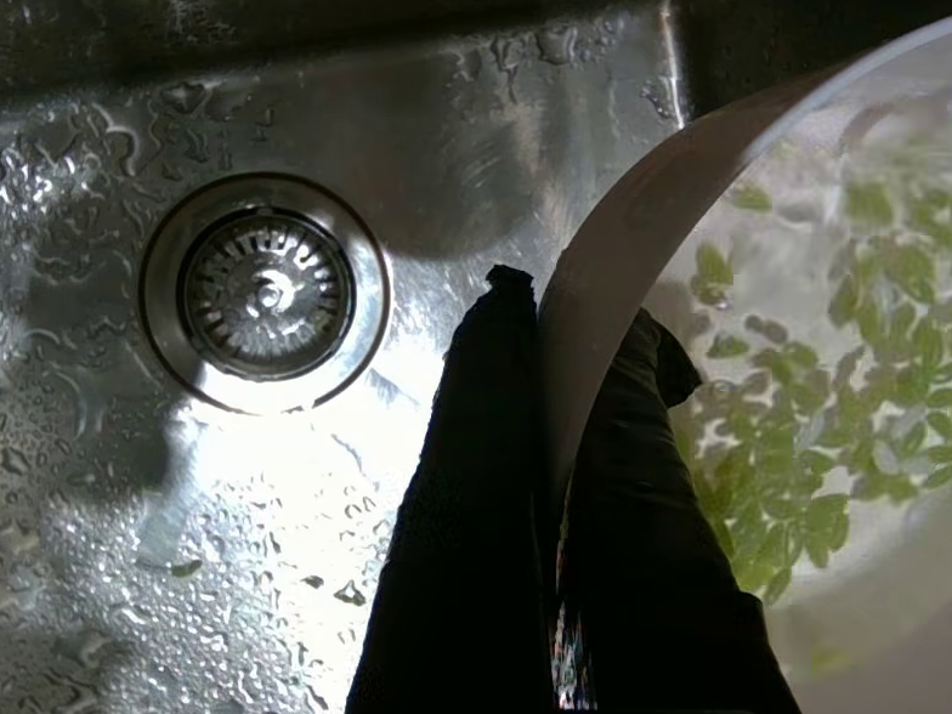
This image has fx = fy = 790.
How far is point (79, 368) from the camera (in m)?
0.361
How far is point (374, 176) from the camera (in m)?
0.377
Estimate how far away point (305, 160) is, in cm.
36.7
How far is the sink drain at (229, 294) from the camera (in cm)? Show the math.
Actual size ≈ 11.4 cm
Edge pixels: (141, 294), (386, 294)
Size in pixels = 386 - 141 = 245 px
Distance from the camera = focal length × actual size / size in pixels = 790 × 11.4 / 245 = 36.8 cm
